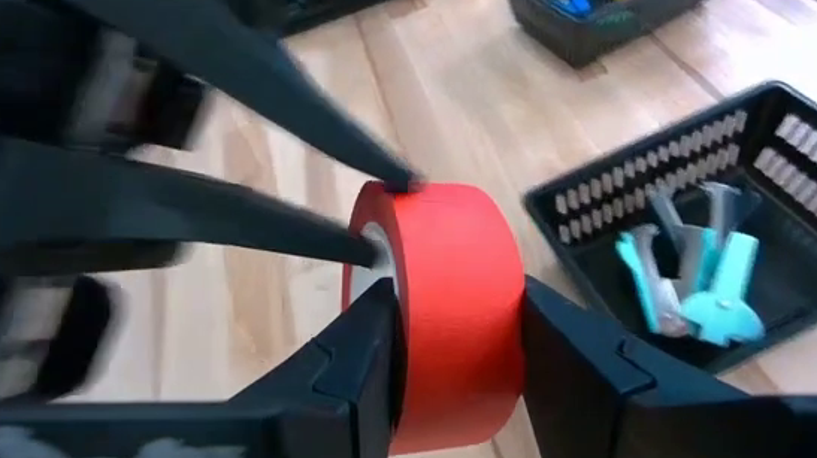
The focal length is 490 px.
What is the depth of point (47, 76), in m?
0.10
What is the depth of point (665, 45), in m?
0.37
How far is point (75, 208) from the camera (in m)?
0.10
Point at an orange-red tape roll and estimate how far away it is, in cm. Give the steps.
Pixel: (438, 229)
Endpoints: (433, 184), (433, 449)
Apparent size = 449 - 184 = 265 px
Real size ~ 5.4 cm
Distance from the camera = focal length * real size / apparent size = 490 * 5.4 / 265 = 10.0 cm
